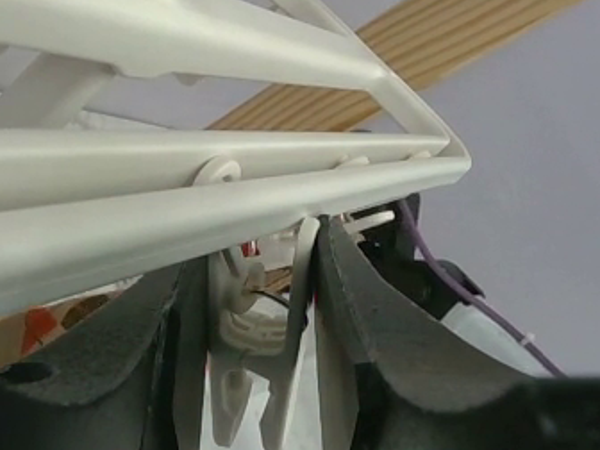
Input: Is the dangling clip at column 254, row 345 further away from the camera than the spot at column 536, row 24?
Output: No
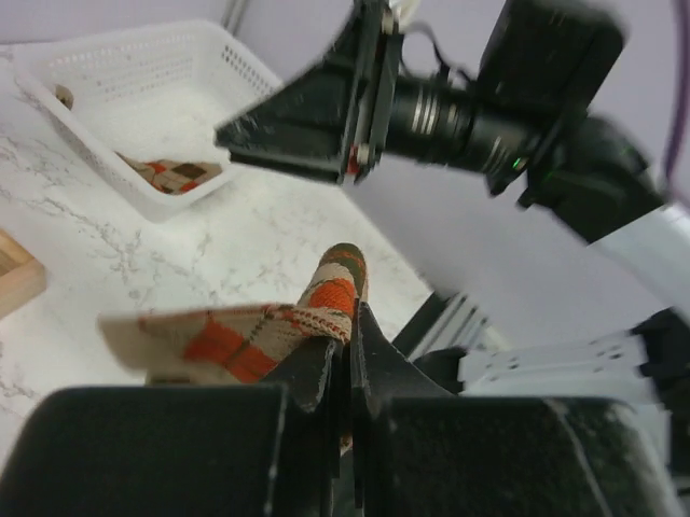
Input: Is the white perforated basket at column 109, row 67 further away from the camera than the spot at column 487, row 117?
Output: Yes
